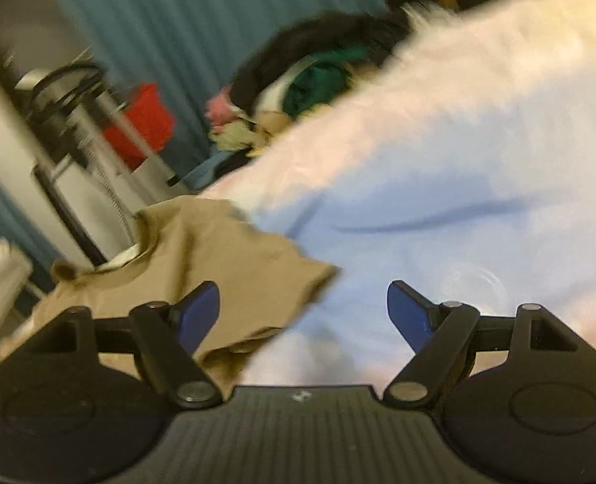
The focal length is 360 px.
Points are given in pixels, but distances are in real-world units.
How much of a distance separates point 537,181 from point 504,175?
0.029m

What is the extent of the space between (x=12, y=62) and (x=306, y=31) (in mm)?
1587

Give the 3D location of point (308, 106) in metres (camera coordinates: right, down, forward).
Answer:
(0.032, -0.395, 1.007)

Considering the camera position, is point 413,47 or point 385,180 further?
point 413,47

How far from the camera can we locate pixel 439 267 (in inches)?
8.65

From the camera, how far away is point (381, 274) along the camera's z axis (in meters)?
0.245

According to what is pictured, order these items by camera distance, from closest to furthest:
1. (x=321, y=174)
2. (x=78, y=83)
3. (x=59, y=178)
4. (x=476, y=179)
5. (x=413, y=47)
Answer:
(x=476, y=179), (x=321, y=174), (x=413, y=47), (x=78, y=83), (x=59, y=178)

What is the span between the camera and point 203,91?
135.4 centimetres

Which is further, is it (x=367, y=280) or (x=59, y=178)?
(x=59, y=178)

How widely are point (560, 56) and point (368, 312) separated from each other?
1.015 ft

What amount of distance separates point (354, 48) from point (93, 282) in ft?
3.087

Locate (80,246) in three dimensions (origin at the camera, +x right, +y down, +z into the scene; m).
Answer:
(-0.737, 0.031, 1.070)

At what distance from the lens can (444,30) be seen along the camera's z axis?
0.432m

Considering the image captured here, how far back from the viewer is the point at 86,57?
1.355 meters

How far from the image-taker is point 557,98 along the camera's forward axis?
0.764 ft

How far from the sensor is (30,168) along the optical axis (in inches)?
57.56

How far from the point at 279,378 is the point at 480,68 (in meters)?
0.365

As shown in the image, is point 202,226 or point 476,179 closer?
point 476,179

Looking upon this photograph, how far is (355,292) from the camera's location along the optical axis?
24.7cm

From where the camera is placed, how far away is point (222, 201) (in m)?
0.397

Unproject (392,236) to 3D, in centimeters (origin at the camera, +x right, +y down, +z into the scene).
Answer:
(7.0, -0.3, 26.5)

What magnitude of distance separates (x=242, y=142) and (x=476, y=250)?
1.079 meters

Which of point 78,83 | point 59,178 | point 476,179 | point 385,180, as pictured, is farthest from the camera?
point 59,178
